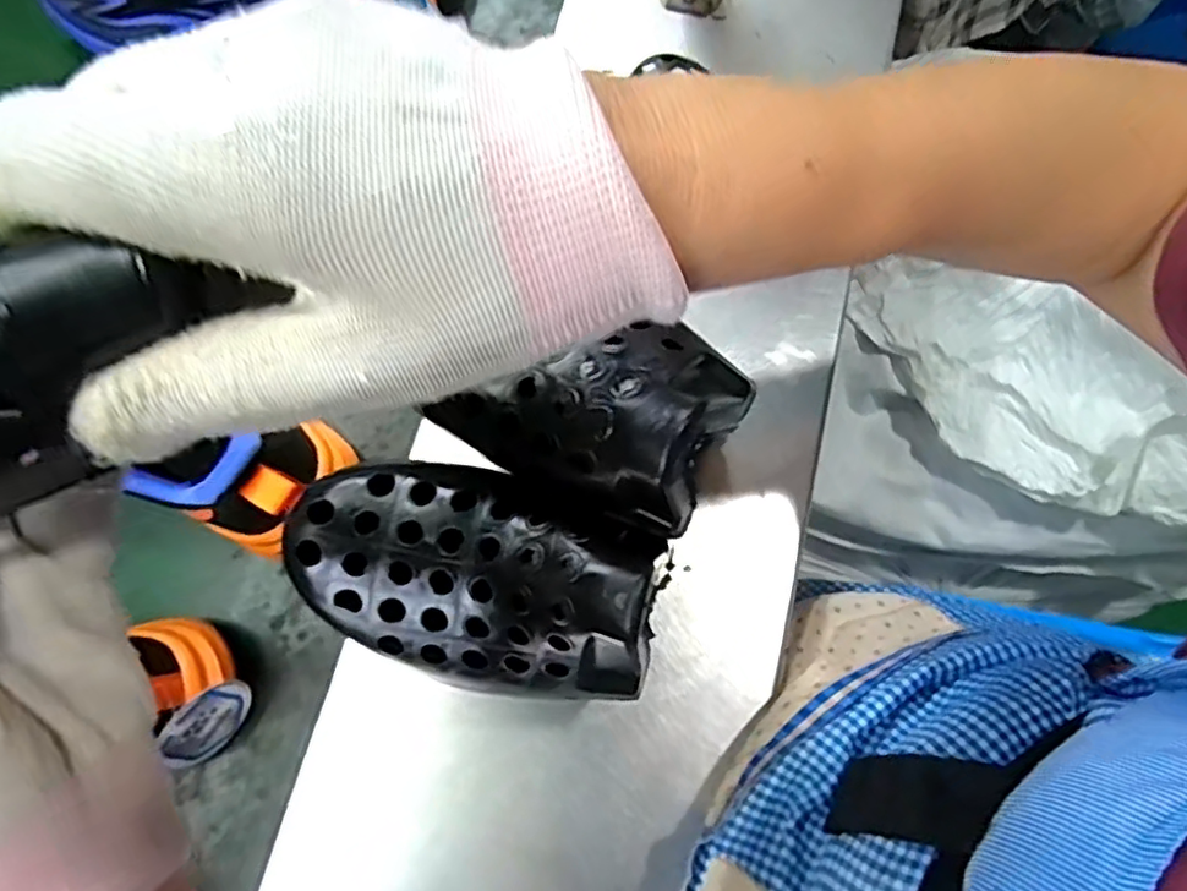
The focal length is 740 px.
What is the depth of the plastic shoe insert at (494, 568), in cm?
28.3
